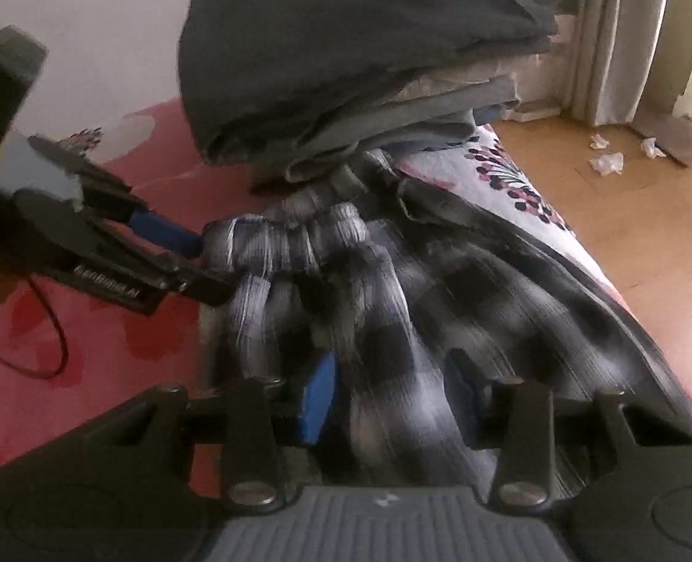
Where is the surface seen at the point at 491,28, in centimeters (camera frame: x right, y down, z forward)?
(9.4, -16.7, 26.1)

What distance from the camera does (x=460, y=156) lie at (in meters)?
0.38

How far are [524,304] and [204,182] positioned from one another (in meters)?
0.29

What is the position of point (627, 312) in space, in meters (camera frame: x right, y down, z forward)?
(0.191, 0.024, 0.272)

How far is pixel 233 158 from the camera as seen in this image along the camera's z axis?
0.27 meters

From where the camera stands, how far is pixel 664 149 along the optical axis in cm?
113.5

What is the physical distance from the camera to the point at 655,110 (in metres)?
1.26

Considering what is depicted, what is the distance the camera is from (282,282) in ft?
0.92

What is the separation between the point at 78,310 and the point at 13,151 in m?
0.16

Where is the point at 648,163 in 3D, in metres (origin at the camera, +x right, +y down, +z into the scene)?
(0.894, -0.346, 1.121)

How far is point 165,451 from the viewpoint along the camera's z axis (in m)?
0.07

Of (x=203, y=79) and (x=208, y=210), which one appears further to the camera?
(x=208, y=210)

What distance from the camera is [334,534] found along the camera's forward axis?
0.05 meters

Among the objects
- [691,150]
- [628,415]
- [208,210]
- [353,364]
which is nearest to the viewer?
[628,415]

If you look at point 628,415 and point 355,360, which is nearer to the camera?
point 628,415

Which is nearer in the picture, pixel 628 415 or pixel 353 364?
pixel 628 415

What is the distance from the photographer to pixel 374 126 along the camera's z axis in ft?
1.01

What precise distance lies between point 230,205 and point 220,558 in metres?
0.35

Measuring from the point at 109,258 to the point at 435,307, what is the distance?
19.3 centimetres

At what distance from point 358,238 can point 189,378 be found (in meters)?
0.15

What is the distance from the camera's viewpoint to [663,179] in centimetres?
107.7

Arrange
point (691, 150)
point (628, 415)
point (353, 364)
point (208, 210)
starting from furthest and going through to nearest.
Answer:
point (691, 150), point (208, 210), point (353, 364), point (628, 415)

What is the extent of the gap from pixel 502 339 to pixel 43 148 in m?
0.31
